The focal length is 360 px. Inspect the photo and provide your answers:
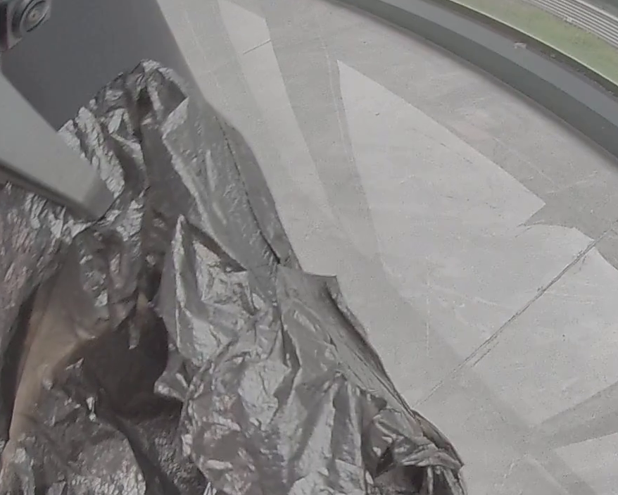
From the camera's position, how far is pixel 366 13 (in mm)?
811

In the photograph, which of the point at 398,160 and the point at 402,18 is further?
the point at 402,18

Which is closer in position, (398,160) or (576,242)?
(576,242)

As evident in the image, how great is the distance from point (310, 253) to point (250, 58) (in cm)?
55.4

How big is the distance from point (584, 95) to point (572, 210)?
0.711 ft

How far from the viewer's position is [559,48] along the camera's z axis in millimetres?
504

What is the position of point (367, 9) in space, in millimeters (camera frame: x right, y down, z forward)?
(94, -551, 800)

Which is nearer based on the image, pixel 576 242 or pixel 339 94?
pixel 576 242

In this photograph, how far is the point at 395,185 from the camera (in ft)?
1.600

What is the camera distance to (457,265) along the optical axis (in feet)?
1.301

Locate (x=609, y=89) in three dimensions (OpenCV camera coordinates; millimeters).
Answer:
(442, -286, 441)

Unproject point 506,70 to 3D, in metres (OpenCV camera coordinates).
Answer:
(0.305, -0.319, 0.545)

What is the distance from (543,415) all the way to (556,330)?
0.318 ft

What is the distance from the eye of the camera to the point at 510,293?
358mm

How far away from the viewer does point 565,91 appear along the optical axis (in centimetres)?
46.1

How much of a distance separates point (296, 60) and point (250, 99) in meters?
0.133

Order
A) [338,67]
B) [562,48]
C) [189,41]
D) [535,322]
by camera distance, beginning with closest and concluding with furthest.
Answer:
[535,322] → [562,48] → [338,67] → [189,41]

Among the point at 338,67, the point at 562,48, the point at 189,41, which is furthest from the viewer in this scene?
the point at 189,41

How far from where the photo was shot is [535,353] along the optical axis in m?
0.313

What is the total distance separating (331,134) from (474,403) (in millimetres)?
443

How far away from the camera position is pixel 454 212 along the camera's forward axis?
439mm

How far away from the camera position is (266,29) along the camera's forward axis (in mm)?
881

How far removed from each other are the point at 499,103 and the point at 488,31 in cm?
17.7
